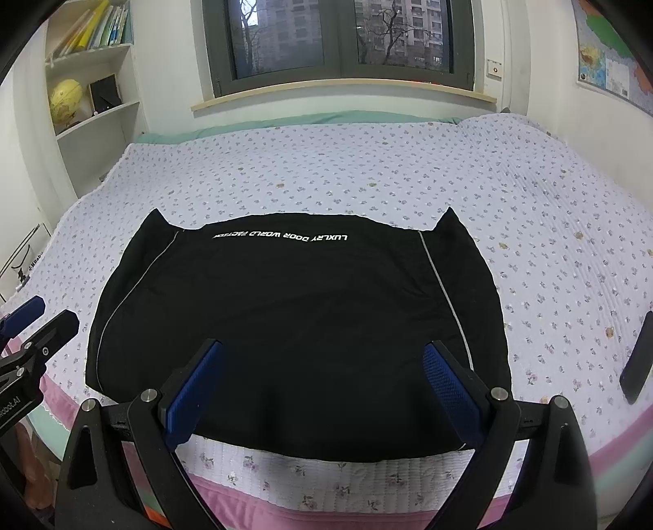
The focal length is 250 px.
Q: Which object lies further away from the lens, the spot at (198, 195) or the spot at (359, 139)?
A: The more distant is the spot at (359, 139).
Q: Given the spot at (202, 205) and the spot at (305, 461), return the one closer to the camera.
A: Going with the spot at (305, 461).
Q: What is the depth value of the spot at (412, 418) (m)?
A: It's 0.169 m away.
